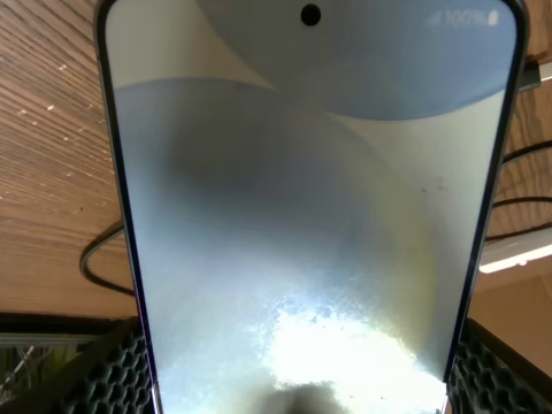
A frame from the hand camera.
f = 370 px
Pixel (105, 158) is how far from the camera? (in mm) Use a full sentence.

Relative to the camera, pixel (105, 158) sits at a depth of 178 millimetres.

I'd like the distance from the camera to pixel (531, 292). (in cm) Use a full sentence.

The estimated depth of pixel (531, 292) from the camera is 77 centimetres.

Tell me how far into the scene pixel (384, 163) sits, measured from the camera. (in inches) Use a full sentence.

Pixel (384, 163) has a depth from the camera of 3 inches.

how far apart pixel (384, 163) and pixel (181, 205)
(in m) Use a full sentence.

Between pixel (384, 163) and pixel (181, 205), the distance is 0.04 metres.

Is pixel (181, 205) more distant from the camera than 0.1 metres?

no

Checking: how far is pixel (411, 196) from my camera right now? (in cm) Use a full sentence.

The z-distance from the camera to pixel (411, 196) is 7 centimetres.

